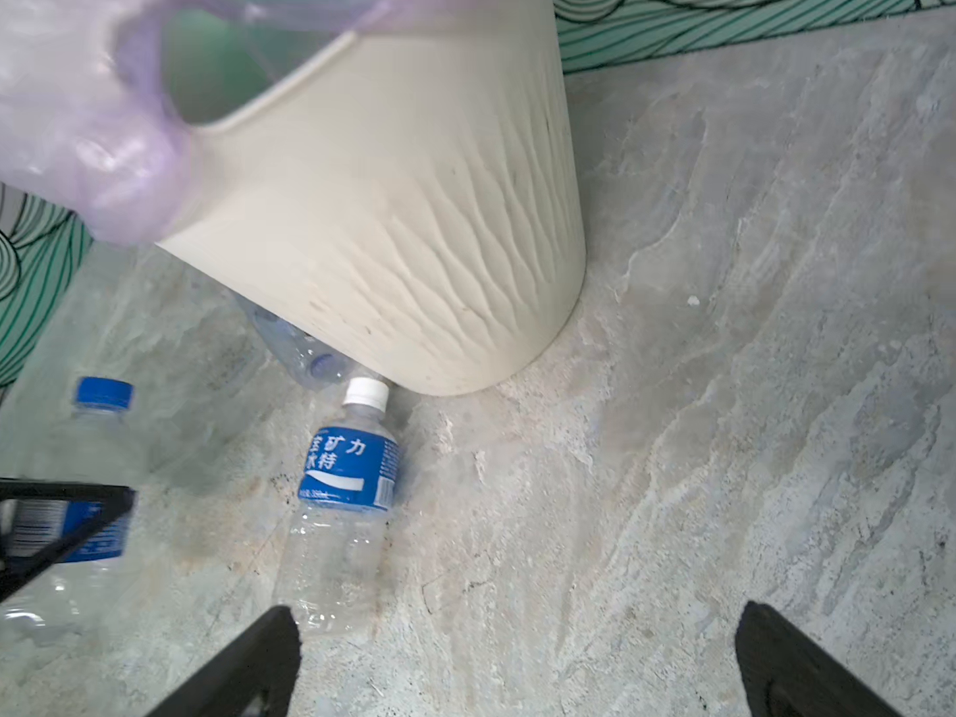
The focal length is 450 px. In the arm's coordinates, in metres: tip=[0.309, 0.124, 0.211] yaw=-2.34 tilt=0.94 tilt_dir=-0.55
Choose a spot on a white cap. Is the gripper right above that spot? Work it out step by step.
White cap: pixel (368, 392)
Going straight down, the gripper lands at: (606, 609)
Gap right in the image ≈ -0.160 m
Gap up in the image ≈ 0.139 m
Image right, in the arm's axes = (cos(yaw), sin(yaw)) = (cos(-2.34), sin(-2.34)) = (-0.696, -0.718)
Image up, in the arm's axes = (-sin(yaw), cos(yaw)) = (0.718, -0.696)
Move = gap right · image right + gap up · image up = -0.160 · (-0.696, -0.718) + 0.139 · (0.718, -0.696) = (0.211, 0.018) m
Target = tip + move = (0.309, 0.124) + (0.211, 0.018) = (0.520, 0.142) m
Distance to move = √(0.211² + 0.018²) = 0.212 m
Lined up (within 0.02 m)? 0.212 ≥ 0.02, so no
